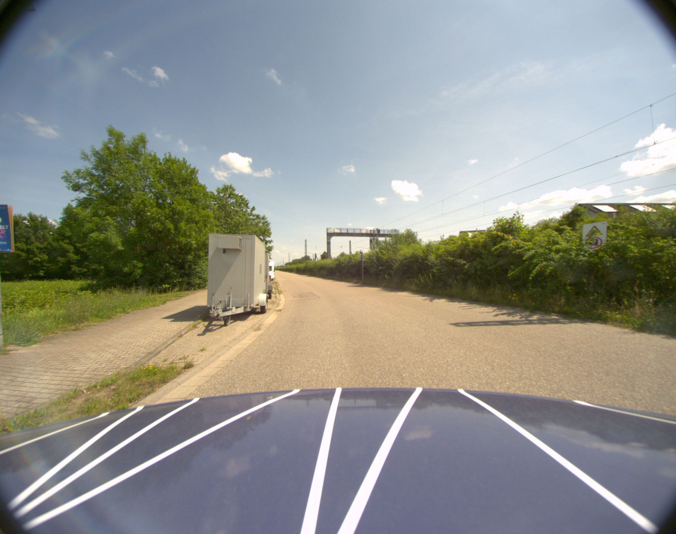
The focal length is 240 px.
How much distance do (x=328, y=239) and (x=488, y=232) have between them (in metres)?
39.0

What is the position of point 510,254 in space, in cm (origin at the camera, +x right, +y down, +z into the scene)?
(631, -56, 874)

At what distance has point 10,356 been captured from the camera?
4.49 m

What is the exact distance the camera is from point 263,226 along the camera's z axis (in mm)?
28368

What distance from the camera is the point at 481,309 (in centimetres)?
847

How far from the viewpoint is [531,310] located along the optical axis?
7.18 m

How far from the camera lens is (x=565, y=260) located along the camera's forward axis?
652 cm

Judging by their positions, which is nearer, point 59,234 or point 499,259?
point 499,259

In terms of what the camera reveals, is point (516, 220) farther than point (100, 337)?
Yes

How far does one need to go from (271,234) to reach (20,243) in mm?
32249

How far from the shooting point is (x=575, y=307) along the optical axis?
6717 millimetres

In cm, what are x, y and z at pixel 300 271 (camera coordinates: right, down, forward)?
(-1207, 40, 7343)

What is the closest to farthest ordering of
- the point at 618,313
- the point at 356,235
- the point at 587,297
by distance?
the point at 618,313 < the point at 587,297 < the point at 356,235

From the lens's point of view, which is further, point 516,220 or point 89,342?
point 516,220

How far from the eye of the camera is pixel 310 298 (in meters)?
13.8

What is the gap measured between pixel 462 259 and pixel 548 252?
4606mm

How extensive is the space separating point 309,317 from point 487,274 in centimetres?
721

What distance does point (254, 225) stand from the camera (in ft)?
87.4

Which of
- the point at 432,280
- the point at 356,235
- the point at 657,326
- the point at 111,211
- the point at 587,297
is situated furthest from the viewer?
the point at 356,235

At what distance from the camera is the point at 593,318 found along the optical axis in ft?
19.1

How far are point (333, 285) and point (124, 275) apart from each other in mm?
14304

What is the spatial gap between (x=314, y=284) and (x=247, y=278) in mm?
16208

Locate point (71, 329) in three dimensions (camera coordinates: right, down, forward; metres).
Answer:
(-7.03, 1.57, 6.24)
